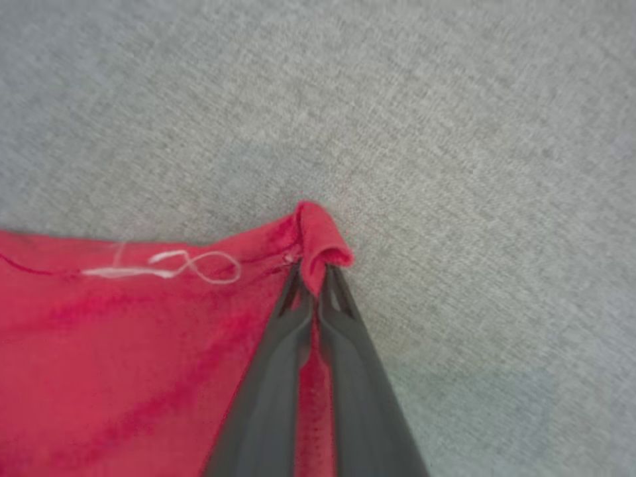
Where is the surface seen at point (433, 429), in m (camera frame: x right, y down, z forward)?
(0.038, 0.063, 0.108)

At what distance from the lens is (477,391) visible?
10.7 cm

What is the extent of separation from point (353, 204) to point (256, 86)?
46 mm

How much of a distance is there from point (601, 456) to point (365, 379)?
113 mm

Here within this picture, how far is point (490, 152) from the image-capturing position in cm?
10.3

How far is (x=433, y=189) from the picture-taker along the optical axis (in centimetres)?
10.2

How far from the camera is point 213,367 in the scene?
9.6cm

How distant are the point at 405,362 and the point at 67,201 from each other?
119mm

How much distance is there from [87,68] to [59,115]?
0.056 feet

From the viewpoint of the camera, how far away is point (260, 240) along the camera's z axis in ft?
0.31

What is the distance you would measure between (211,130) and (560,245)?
4.56 inches

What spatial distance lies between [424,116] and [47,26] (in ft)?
0.40

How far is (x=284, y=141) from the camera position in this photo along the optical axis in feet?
0.32

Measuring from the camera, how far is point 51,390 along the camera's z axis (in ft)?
0.31

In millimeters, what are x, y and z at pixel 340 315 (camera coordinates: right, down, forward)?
(5, 18, 76)

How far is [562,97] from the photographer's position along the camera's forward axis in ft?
0.34

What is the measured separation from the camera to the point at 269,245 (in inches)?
3.74

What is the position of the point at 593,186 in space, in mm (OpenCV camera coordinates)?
(88, -17, 106)
